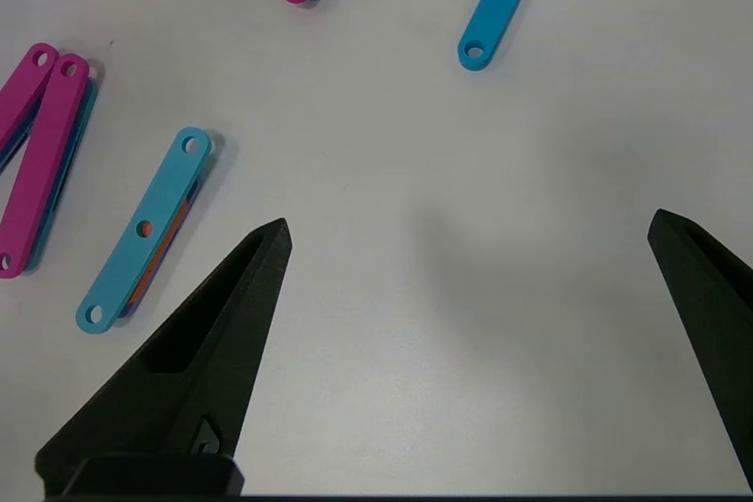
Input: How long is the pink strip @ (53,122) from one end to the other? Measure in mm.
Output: Around 128 millimeters
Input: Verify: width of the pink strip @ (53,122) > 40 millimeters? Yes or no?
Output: No
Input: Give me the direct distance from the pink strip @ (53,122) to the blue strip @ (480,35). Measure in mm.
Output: Around 238 millimeters
